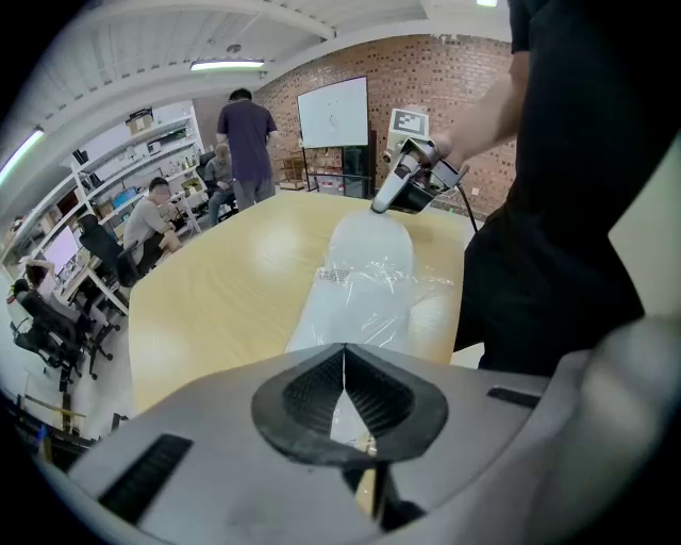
**Need depth of the table seen at (213, 299) from the camera.
Options: 28 in | 19 in | 8 in | 12 in**
8 in

**Taking the plastic bag seen at (431, 285) as the closer one, how much farther is the spot at (196, 231)?
Options: 323 in | 74 in | 155 in | 36 in**
74 in

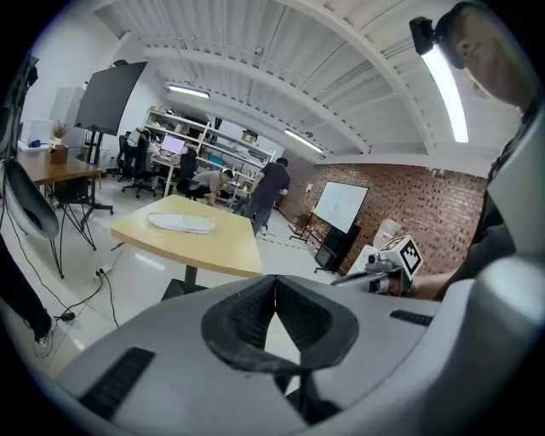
**Need depth of the spot at (361, 233) from the camera.
Options: 42 in | 88 in | 185 in**
88 in

**Taking the spot at (316, 260) as the closer one, how much farther is the spot at (231, 183)?
Options: 41 in | 20 in | 83 in | 168 in**
20 in

